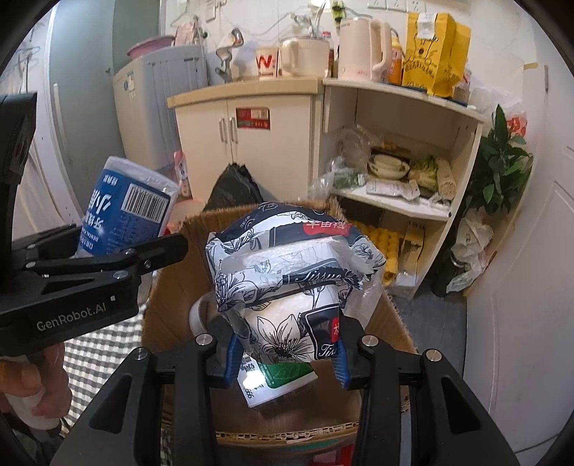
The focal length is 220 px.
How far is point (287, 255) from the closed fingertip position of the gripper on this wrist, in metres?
0.048

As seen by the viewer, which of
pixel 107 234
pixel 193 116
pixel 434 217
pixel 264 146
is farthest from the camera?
pixel 193 116

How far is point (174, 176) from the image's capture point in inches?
41.99

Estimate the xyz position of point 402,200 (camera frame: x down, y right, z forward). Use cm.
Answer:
(-13.2, 37.8, 64.9)

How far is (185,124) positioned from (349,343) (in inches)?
41.56

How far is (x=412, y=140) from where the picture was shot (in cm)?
77.7

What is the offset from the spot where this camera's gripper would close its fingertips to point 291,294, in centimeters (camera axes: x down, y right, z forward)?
(-1.5, 0.1, -4.4)

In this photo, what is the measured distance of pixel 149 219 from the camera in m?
0.112

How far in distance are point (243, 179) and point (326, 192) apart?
0.990ft

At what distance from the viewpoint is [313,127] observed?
1.978 ft

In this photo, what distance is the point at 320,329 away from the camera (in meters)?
0.083

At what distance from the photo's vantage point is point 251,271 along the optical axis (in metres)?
0.087

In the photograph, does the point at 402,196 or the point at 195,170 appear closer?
the point at 402,196

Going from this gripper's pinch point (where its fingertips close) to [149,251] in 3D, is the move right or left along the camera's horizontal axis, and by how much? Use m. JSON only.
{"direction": "left", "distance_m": 0.078}

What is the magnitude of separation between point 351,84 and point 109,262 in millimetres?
640

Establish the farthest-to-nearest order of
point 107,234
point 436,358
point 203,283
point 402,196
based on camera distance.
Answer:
point 402,196 > point 203,283 > point 107,234 > point 436,358

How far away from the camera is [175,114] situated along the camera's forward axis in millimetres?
890

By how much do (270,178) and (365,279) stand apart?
0.730 m

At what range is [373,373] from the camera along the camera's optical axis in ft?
0.194

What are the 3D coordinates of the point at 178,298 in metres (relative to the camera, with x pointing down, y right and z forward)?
(0.072, -0.134, 0.247)

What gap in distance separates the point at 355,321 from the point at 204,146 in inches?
37.81

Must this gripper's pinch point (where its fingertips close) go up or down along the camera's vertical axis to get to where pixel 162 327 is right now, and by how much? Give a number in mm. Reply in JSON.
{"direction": "down", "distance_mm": 53}

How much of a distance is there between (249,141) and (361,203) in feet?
1.950

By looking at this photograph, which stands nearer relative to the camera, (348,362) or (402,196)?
(348,362)

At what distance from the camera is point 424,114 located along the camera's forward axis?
2.220ft

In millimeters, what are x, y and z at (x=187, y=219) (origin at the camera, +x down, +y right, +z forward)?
(-31, -140, 291)

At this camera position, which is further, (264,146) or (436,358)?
(264,146)
